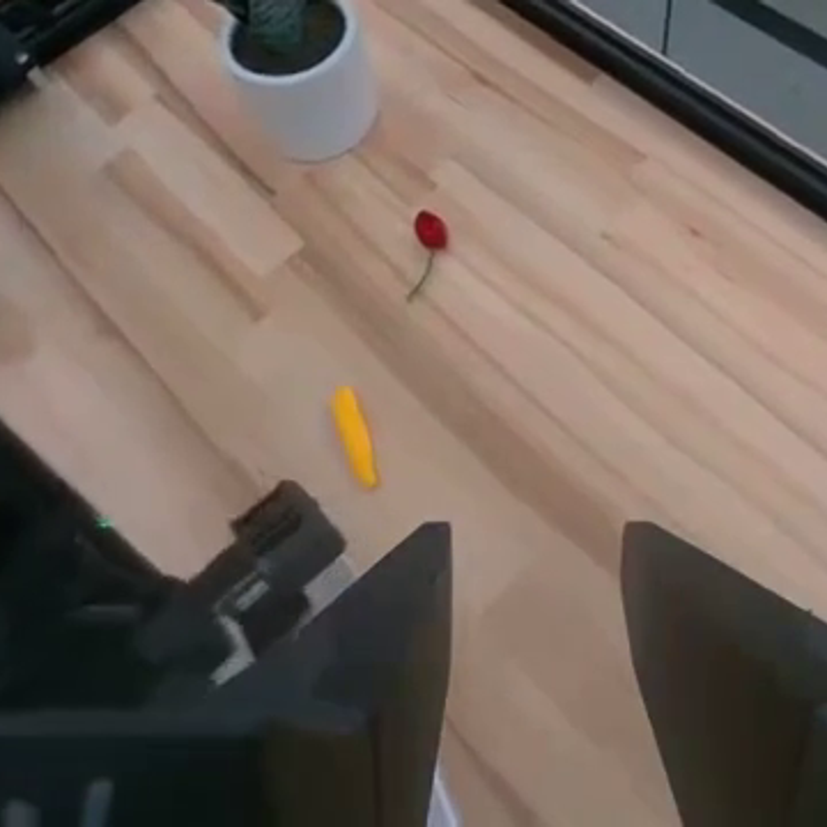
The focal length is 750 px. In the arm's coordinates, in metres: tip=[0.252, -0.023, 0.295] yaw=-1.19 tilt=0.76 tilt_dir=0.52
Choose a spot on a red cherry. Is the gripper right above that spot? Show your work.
Red cherry: at (428, 221)
Going straight down, the gripper lands at: (571, 680)
Error right in the picture ≈ -0.084 m
Error up in the picture ≈ 0.294 m
Picture right, in the arm's axes = (cos(yaw), sin(yaw)) = (cos(-1.19), sin(-1.19)) = (0.372, -0.928)
Picture up, in the arm's axes = (-sin(yaw), cos(yaw)) = (0.928, 0.372)
Move = error right × picture right + error up × picture up = -0.084 × (0.372, -0.928) + 0.294 × (0.928, 0.372) = (0.242, 0.187) m
New position = tip + move = (0.252, -0.023) + (0.242, 0.187) = (0.494, 0.164) m
Length of the move = √(0.242² + 0.187²) = 0.306 m
Lined up (within 0.02 m)? 0.306 ≥ 0.02, so no
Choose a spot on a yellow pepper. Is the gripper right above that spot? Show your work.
Yellow pepper: at (352, 426)
Going straight down, the gripper lands at: (571, 680)
Error right in the picture ≈ -0.127 m
Error up in the picture ≈ 0.148 m
Picture right, in the arm's axes = (cos(yaw), sin(yaw)) = (cos(-1.19), sin(-1.19)) = (0.372, -0.928)
Picture up, in the arm's axes = (-sin(yaw), cos(yaw)) = (0.928, 0.372)
Move = error right × picture right + error up × picture up = -0.127 × (0.372, -0.928) + 0.148 × (0.928, 0.372) = (0.090, 0.173) m
New position = tip + move = (0.252, -0.023) + (0.090, 0.173) = (0.342, 0.150) m
Length of the move = √(0.090² + 0.173²) = 0.195 m
Lined up (within 0.02 m)? 0.195 ≥ 0.02, so no
